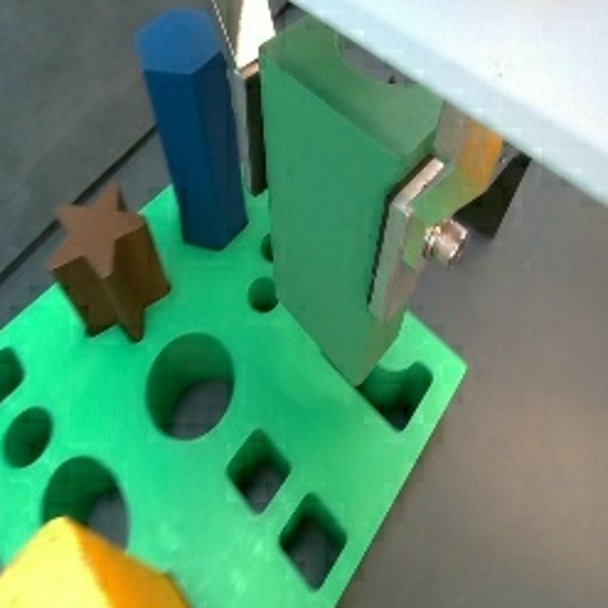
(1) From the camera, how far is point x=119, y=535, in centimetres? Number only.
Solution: 23.4
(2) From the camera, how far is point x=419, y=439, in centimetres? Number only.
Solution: 21.4
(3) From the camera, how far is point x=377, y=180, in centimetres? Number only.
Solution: 11.9
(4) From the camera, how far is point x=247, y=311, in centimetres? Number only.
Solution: 24.8
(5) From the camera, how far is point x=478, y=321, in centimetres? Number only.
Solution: 30.7
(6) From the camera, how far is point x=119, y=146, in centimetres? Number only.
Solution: 37.1
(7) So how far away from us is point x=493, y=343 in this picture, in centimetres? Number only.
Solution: 29.8
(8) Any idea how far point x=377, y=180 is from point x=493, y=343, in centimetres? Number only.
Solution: 22.4
